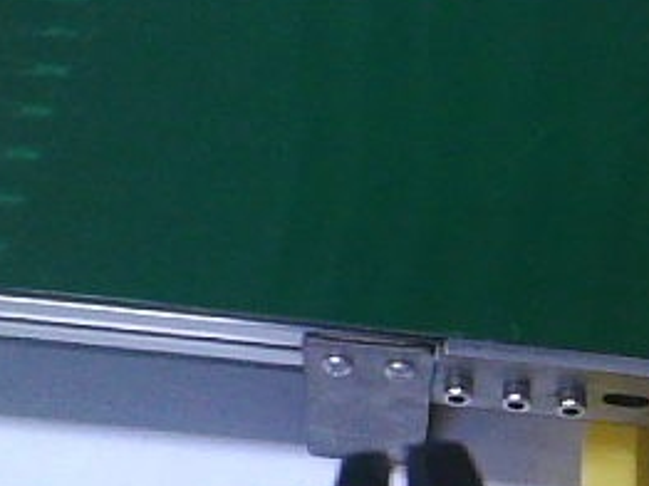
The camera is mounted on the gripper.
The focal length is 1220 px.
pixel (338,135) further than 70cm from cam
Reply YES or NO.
NO
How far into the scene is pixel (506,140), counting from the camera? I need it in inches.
13.1
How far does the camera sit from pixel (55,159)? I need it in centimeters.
32.7
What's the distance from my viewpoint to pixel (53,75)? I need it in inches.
13.5
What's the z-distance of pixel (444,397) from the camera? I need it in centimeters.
30.5
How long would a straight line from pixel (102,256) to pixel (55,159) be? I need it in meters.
0.034
